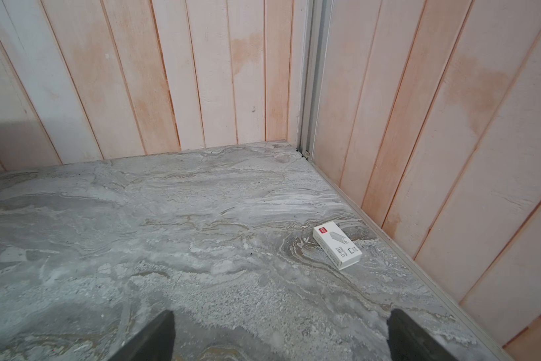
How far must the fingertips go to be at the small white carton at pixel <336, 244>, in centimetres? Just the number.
17.8

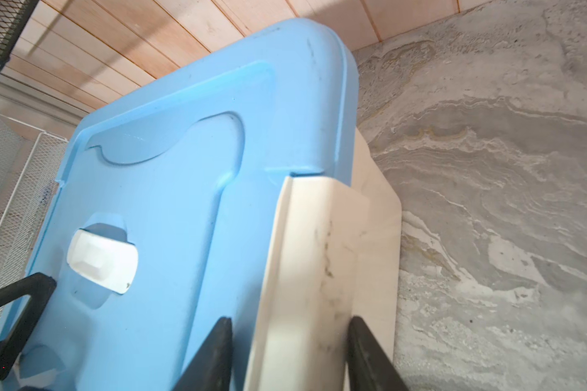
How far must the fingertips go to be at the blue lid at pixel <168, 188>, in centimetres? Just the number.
9.6

